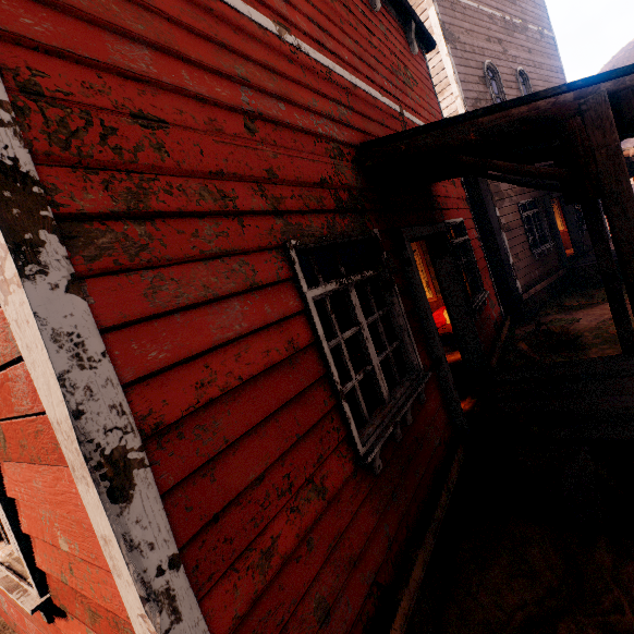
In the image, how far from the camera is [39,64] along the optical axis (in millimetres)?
1307

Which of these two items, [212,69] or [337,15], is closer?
[212,69]

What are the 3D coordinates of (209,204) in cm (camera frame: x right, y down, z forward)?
(-54, -58, 178)

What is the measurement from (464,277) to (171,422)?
18.7ft

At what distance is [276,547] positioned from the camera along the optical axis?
167cm

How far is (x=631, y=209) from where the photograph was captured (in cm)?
234

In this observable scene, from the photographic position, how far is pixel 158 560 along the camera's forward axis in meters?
1.25

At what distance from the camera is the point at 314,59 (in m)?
3.08

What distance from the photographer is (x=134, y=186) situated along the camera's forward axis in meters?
1.49

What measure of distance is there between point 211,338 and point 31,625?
2.92m

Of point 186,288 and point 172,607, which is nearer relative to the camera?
point 172,607

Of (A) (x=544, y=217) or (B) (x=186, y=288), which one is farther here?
(A) (x=544, y=217)

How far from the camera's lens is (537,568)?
3057 mm

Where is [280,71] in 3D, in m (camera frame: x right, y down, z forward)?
(-0.27, -1.85, 2.57)

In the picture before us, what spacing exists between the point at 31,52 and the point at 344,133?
2.48 m

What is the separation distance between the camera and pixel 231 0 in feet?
7.48

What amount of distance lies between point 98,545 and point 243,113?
230 cm

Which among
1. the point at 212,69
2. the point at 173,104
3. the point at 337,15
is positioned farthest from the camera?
the point at 337,15

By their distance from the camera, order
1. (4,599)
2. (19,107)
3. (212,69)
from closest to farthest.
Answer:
(19,107) → (212,69) → (4,599)

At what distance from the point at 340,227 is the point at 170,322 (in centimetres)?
170

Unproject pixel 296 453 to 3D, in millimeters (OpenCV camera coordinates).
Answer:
(-105, 736, 1908)

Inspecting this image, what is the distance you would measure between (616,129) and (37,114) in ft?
10.7

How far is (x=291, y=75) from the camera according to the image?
2.69m
